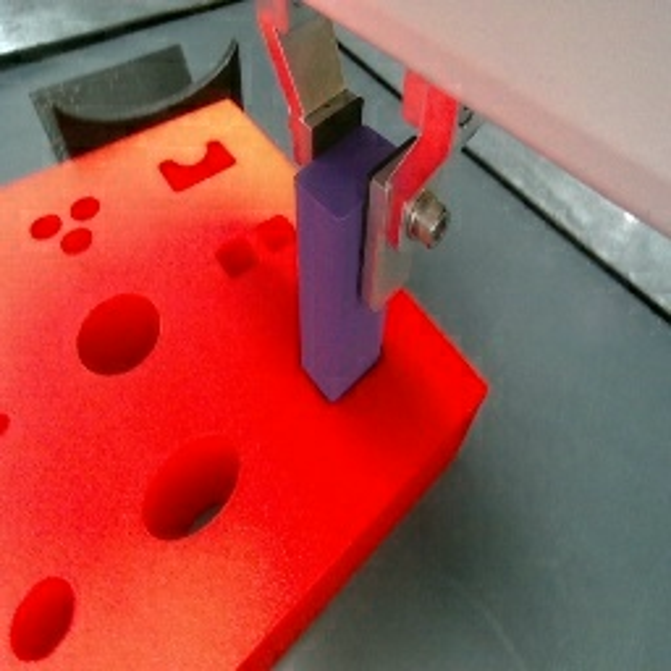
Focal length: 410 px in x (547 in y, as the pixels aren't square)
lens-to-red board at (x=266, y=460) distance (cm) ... 16.0
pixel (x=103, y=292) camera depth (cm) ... 19.6
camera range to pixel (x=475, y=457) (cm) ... 22.2
